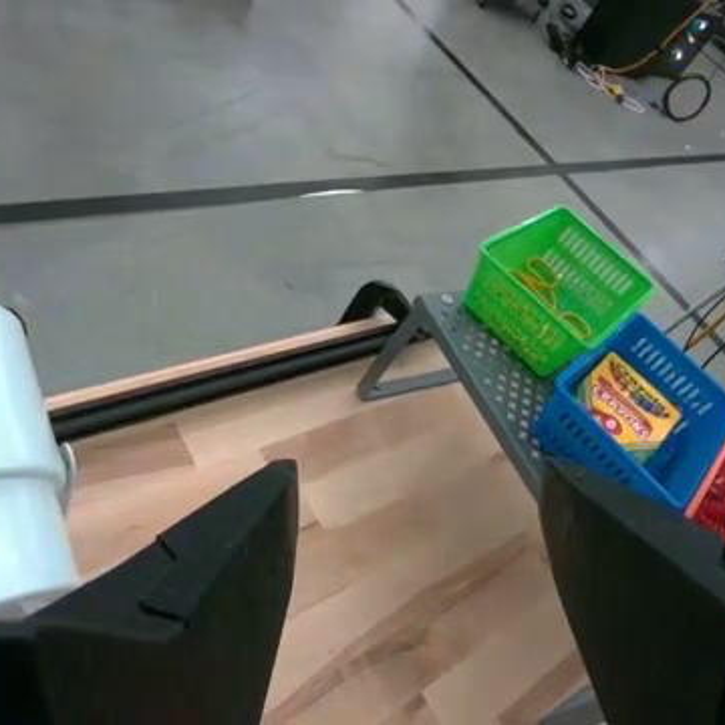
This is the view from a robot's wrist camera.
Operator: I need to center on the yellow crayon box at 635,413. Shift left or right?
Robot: Right
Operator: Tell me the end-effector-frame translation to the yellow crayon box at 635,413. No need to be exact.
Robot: 7 in right, then 5 in down, then 14 in forward
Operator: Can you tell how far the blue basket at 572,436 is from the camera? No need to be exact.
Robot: 17 in
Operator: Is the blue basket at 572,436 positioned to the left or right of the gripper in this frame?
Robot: Right
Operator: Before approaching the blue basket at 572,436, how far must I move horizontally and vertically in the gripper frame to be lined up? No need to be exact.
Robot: 5 in right, then 5 in down
